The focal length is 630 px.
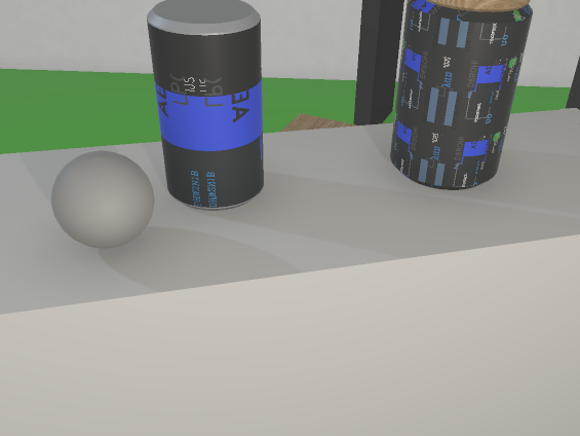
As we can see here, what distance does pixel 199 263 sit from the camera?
37.6cm

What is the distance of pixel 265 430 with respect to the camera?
17.30 inches

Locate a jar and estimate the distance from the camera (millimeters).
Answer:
(459, 71), 397 millimeters

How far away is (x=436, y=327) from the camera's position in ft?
1.384

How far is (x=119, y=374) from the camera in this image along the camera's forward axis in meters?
0.380

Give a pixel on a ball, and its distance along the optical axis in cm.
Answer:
(103, 200), 35.3 cm

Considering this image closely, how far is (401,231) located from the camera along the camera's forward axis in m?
0.405

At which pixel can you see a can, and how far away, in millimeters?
(208, 99), 377 millimeters

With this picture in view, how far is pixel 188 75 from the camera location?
37.0 cm

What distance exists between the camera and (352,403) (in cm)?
44.6

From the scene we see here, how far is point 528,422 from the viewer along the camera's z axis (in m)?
0.513
